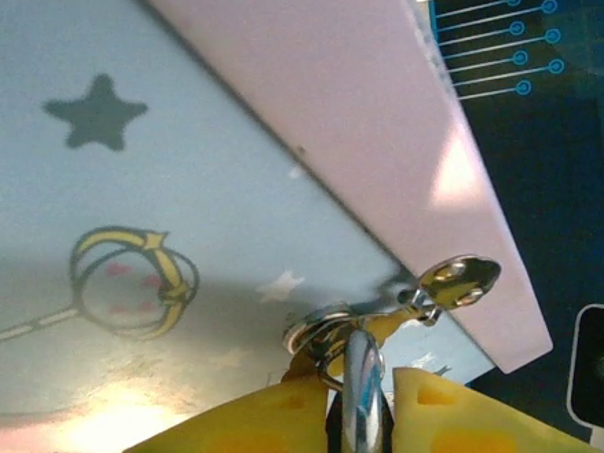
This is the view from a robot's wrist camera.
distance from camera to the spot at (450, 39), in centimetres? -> 65.5 cm
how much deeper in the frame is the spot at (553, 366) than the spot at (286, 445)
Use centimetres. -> 52.9 cm
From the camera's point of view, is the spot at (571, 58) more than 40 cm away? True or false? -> True
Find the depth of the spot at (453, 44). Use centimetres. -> 65.3 cm
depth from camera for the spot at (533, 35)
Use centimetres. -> 60.6 cm
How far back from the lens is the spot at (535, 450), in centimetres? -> 6.4 cm
